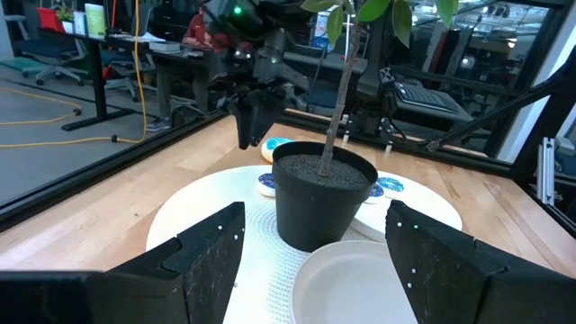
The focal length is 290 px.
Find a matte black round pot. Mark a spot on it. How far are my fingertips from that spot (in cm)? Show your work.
Where the fingertips would meet: at (317, 216), depth ≈ 11.0 cm
Matte black round pot: at (317, 207), depth ≈ 30.1 cm
Forward = object depth − fingertip depth = 30.1 − 11.0 = 19.1 cm
Right of the fingertips ≈ 1.7 cm
Down from the fingertips ≈ 2.4 cm
Straight-line distance = √(forward² + right² + down²) = √(19.1² + 1.7² + 2.4²) = 19.3 cm
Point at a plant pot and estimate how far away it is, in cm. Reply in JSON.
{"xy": [68, 25], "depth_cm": 213.5}
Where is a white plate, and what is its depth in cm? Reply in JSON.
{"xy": [346, 288], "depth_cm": 29.6}
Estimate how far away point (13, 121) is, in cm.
235.0
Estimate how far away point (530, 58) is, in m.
3.114
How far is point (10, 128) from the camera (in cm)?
223.4
